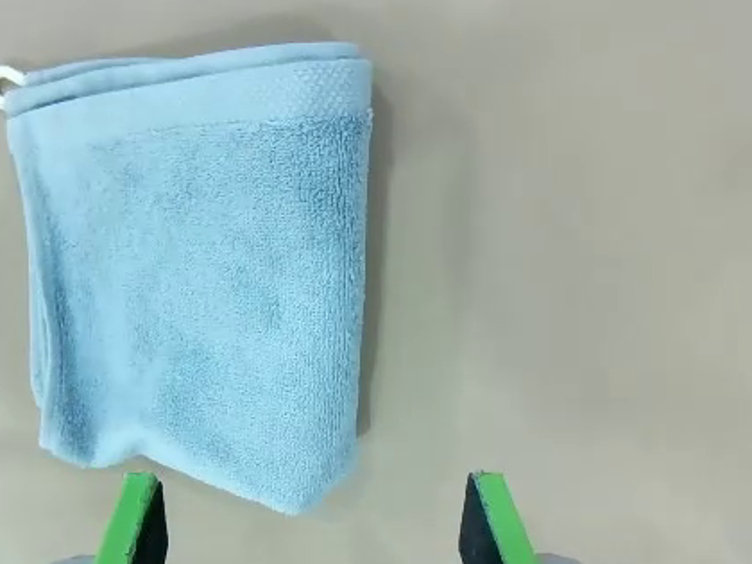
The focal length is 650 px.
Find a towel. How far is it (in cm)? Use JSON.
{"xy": [197, 323], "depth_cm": 28.1}
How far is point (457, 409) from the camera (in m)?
0.270
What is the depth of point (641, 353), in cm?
24.1
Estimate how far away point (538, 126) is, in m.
0.226
